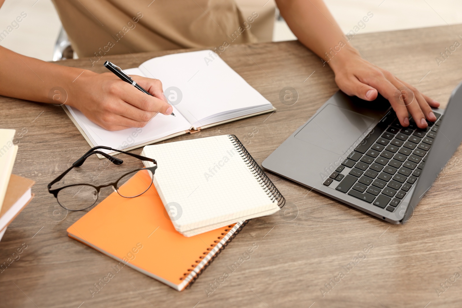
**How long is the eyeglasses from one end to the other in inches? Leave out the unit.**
5.3

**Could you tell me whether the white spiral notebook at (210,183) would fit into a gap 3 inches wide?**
no

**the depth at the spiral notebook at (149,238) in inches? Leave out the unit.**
22.3

